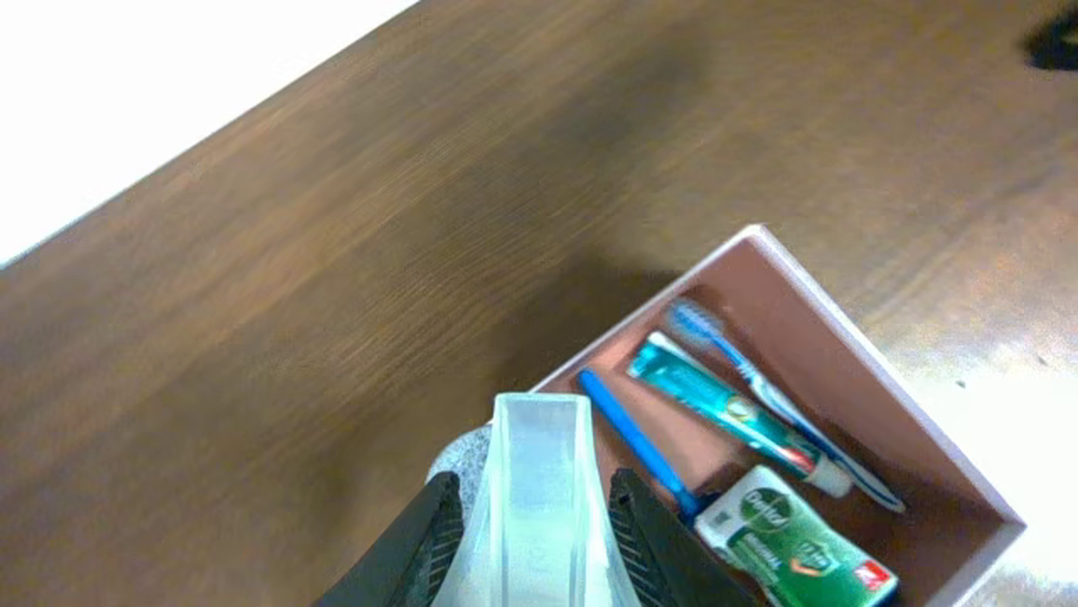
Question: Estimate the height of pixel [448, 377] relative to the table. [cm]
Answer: 0 centimetres

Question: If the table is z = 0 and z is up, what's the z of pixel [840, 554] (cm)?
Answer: 6 centimetres

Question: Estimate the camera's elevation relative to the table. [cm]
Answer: 37 centimetres

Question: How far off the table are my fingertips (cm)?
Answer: 26 centimetres

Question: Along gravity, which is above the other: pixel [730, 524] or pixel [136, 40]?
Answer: Pixel [136, 40]

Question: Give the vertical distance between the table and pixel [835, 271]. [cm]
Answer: 0 centimetres

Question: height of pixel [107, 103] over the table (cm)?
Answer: 7 centimetres

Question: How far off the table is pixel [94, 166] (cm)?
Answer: 3 centimetres

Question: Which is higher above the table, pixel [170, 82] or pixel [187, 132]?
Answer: Pixel [170, 82]

